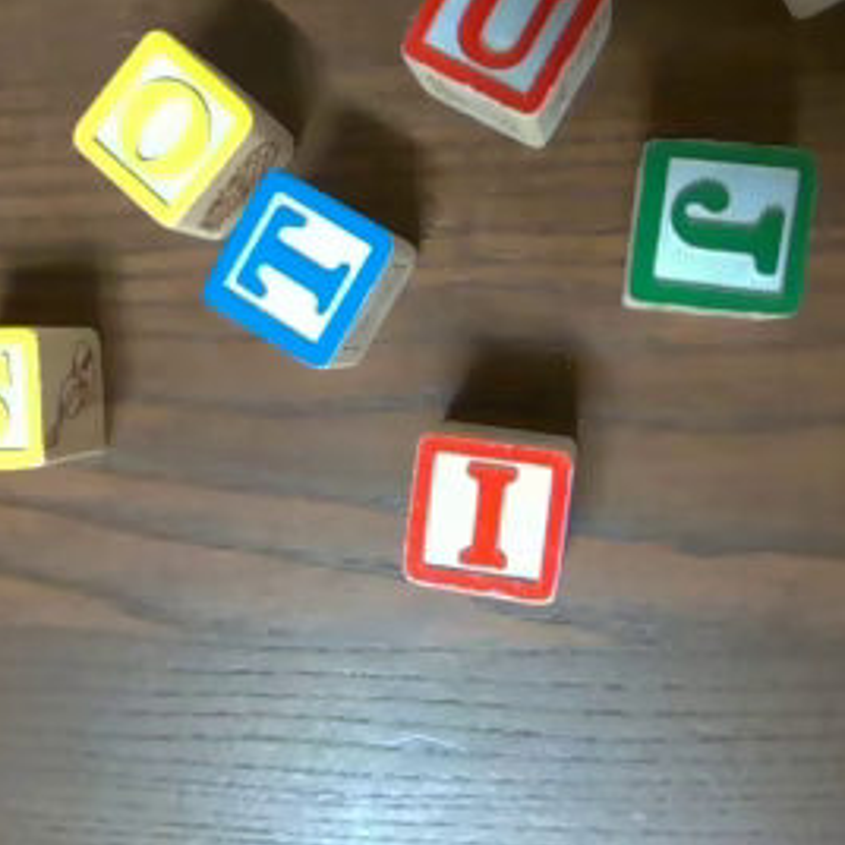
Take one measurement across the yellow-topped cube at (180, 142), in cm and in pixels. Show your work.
Physical size ≈ 3.1 cm
Edge pixels: (132, 200), (231, 82)
Apparent size = √((231 - 132)² + (200 - 82)²) = 154 px
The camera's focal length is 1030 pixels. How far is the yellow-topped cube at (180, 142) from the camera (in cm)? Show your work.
Distance = focal length · physical size / apparent size = 1030 · 3.1 / 154 = 20.7 cm
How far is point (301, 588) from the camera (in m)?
0.236
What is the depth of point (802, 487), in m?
0.212
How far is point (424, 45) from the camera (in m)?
0.194
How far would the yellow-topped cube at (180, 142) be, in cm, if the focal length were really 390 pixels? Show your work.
Distance = focal length · physical size / apparent size = 390 · 3.1 / 154 = 7.9 cm
